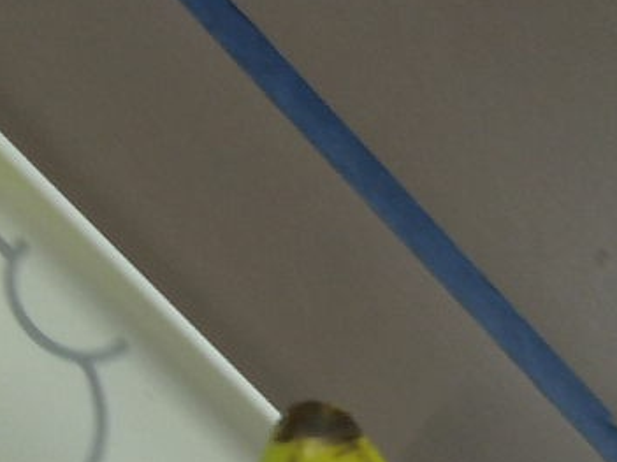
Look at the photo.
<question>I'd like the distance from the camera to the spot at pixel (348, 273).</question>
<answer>7.7 in</answer>
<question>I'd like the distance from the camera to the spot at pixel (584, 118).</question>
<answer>8.6 in</answer>
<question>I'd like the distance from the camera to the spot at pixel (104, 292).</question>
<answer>6.8 in</answer>
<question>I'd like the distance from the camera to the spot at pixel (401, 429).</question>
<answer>7.6 in</answer>
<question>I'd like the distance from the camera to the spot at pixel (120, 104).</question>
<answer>7.2 in</answer>
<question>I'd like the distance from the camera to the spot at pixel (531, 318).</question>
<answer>8.2 in</answer>
